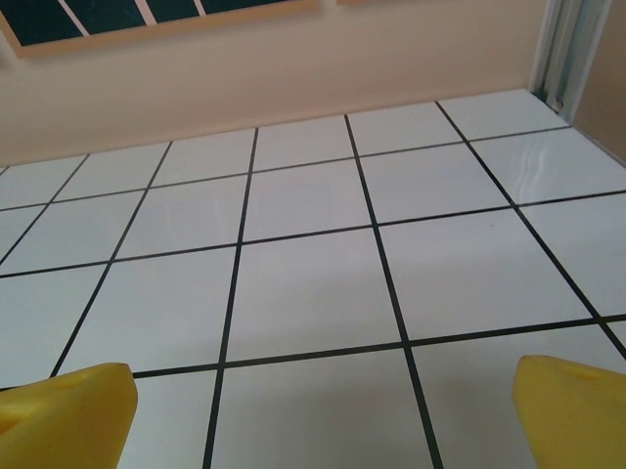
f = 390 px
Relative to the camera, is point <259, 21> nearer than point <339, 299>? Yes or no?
no
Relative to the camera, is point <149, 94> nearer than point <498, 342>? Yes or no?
no
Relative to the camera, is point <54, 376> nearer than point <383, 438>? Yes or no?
no
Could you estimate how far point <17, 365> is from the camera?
It's about 228 millimetres away.
